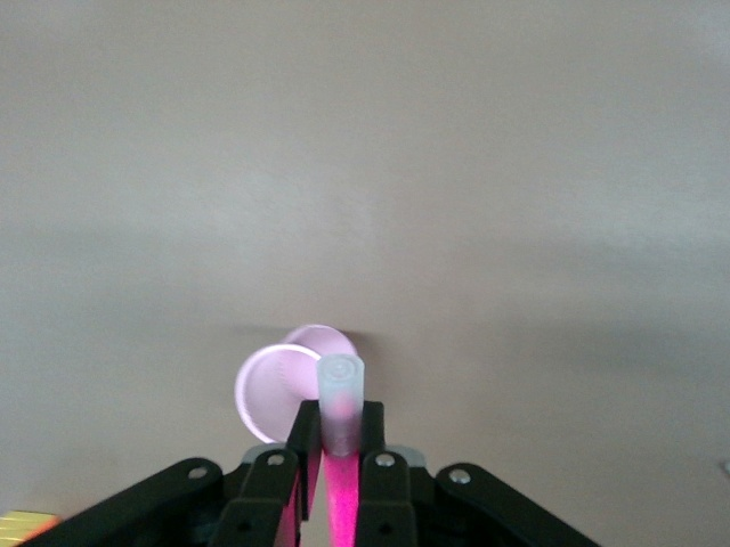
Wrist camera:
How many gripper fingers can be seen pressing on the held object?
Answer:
Two gripper fingers are holding it.
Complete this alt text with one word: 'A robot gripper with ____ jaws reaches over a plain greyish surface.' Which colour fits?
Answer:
Black
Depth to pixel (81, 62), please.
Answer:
Around 45.6cm.
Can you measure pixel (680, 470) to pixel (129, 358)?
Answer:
Looks like 56.7cm.
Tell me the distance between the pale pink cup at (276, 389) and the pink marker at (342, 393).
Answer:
Around 30.6cm, point to point.
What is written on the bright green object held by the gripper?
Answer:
It's bright pink, not green, and no writing is visible.
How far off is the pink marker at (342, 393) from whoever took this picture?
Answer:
Roughly 14.1cm from the viewpoint.
